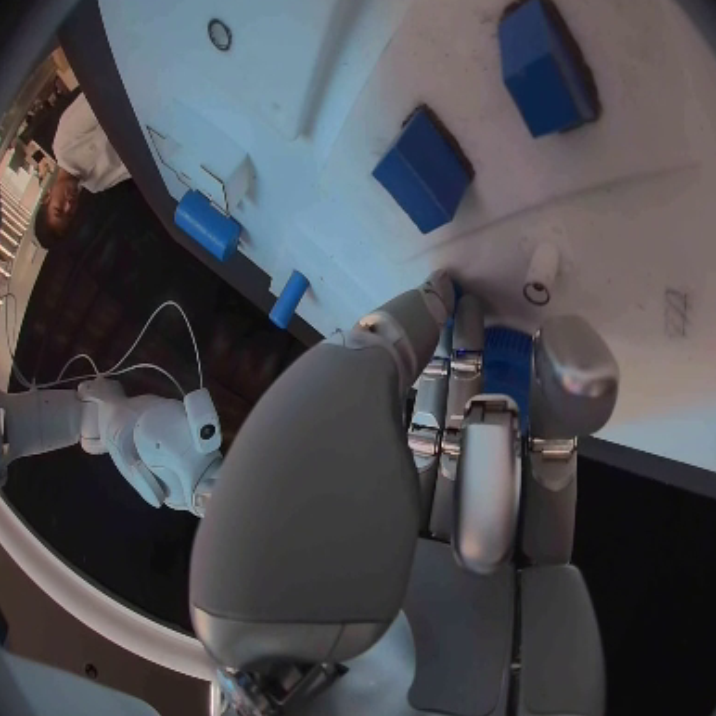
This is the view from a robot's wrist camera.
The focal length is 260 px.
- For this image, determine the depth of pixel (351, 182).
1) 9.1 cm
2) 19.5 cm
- 1) 9.1 cm
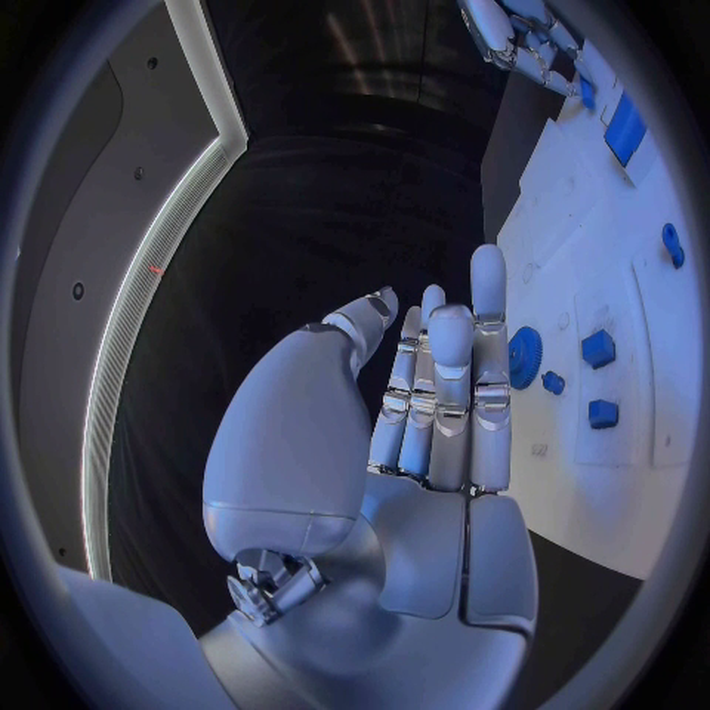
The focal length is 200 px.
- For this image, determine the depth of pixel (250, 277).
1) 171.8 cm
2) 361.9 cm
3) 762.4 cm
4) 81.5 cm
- 4) 81.5 cm
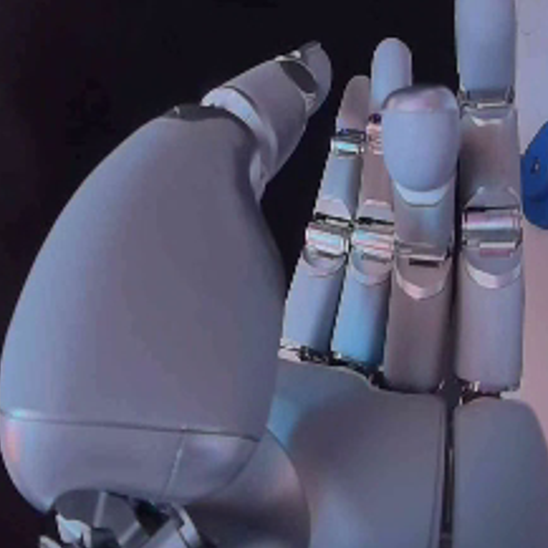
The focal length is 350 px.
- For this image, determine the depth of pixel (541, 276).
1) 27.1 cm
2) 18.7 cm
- 2) 18.7 cm
